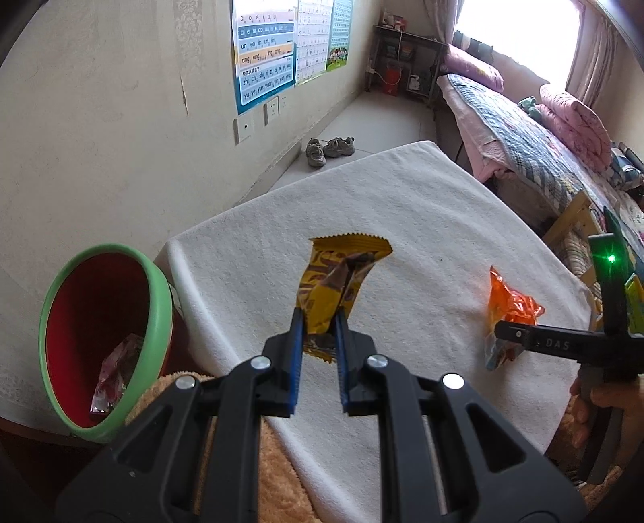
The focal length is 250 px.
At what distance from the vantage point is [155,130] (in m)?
0.396

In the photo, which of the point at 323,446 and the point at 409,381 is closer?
the point at 409,381

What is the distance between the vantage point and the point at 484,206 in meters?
0.379

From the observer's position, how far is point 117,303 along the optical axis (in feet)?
0.953

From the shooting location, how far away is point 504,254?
314 mm

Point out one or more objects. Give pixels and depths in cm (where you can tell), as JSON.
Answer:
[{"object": "red bin", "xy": [100, 334]}, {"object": "bench", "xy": [402, 225], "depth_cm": 33.0}]

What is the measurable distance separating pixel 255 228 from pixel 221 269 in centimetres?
7.0

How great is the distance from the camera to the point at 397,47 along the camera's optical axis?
1.773 meters

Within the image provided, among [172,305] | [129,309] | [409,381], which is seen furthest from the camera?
[129,309]

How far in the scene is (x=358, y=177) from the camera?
386 mm

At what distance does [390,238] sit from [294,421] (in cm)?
24.1

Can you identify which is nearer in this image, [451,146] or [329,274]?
[329,274]

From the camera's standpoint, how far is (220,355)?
0.606 ft

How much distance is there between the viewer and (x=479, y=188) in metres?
0.410

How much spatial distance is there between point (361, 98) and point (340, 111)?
0.502m

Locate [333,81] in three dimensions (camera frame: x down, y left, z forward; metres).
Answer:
(-1.046, -0.074, 1.246)

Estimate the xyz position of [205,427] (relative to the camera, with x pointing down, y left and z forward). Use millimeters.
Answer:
(55, 36, 57)

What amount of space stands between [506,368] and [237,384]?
303 millimetres
